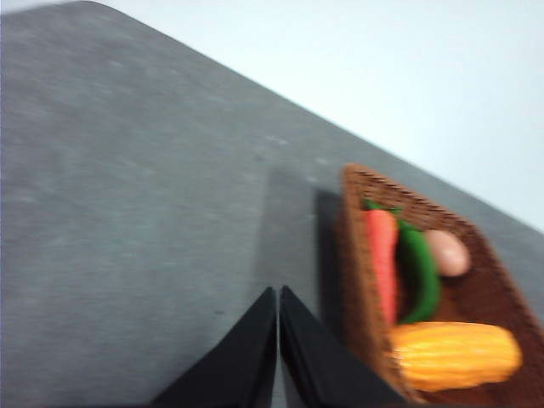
Input: how far till the fingertips are even with the green vegetable seen at (421, 271)
(in mm)
Output: To be level with the green vegetable seen at (421, 271), the gripper must still advance 225 mm.
Input: Which way must you shift to be aligned with the green vegetable seen at (421, 271): left or right?
Output: Aligning the TCP with the green vegetable seen at (421, 271) requires a shift to the right.
Input: Would a 100 mm advance of the TCP along its approach vector fall short of the long red vegetable seen at (381, 259)? (Y/N)
Output: Y
Input: how far is the long red vegetable seen at (381, 259) off the gripper centerline, left or right (mm)?
Output: The sideways correction needed to align the end effector with the long red vegetable seen at (381, 259) is 91 mm right.
